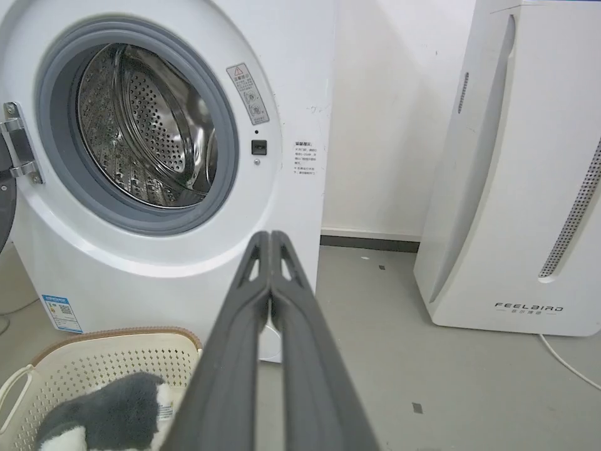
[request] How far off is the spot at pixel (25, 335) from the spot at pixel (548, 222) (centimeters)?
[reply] About 118.9 cm apart.
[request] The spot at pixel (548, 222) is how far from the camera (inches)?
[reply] Roughly 24.2 in.
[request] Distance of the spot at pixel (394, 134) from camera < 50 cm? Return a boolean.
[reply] False
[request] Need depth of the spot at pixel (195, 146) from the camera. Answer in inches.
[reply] Somewhere near 32.5 in.
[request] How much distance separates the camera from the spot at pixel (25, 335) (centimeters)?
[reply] Roughly 68.7 cm.
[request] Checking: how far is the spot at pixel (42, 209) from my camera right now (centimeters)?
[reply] Close to 51.2 cm.
